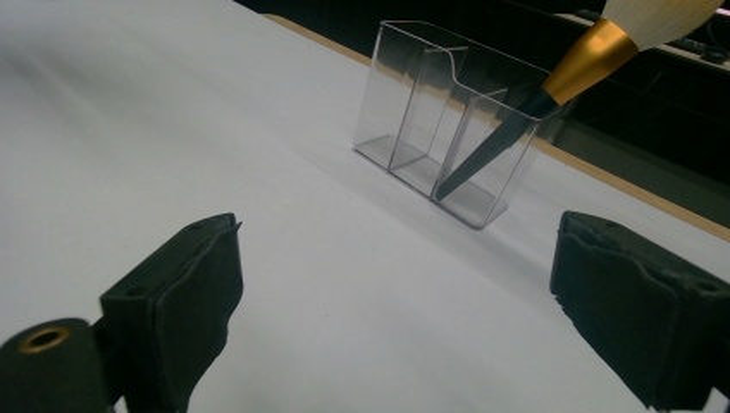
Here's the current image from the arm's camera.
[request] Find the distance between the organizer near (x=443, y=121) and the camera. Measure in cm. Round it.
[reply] 25 cm.
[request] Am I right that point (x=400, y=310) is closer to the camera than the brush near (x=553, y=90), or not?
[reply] Yep.
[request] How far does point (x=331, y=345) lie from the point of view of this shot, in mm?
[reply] 167 mm.
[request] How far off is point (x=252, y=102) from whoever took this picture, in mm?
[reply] 342 mm.
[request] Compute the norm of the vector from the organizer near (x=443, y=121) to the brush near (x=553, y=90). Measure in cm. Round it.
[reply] 7 cm.
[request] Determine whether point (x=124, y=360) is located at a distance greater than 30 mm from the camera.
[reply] Yep.
